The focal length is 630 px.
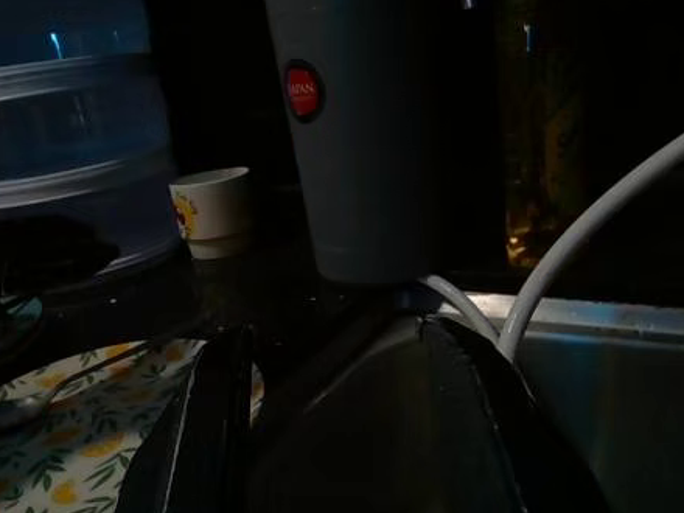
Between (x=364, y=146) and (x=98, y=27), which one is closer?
(x=364, y=146)

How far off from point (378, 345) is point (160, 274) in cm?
26.8

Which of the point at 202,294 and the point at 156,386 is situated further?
the point at 202,294

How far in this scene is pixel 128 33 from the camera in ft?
2.130

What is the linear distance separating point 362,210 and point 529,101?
136mm

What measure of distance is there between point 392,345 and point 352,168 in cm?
13.0

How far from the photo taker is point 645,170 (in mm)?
305

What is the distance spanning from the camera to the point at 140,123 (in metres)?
0.659

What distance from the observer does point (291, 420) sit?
371 mm

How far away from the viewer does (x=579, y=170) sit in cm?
44.5

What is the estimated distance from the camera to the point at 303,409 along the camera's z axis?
0.381m

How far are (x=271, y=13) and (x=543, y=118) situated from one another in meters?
0.202

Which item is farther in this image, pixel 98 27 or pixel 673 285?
pixel 98 27

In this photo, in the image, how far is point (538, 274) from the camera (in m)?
0.329

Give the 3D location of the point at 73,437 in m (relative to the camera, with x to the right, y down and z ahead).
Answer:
(-0.145, 0.098, 0.328)

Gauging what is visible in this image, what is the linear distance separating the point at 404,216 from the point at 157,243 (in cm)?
29.5

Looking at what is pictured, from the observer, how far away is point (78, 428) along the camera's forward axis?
338mm

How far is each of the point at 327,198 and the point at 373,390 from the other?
154mm

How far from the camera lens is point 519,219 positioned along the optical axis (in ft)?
1.533

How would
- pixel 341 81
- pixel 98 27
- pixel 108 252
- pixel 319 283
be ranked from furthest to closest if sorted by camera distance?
pixel 98 27 → pixel 319 283 → pixel 341 81 → pixel 108 252

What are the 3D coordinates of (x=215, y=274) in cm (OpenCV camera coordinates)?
(-11.9, 1.6, 58.4)

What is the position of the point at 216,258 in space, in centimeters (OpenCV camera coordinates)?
(-12.7, 0.2, 62.8)

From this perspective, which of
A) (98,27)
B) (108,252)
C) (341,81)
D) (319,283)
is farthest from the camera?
(98,27)
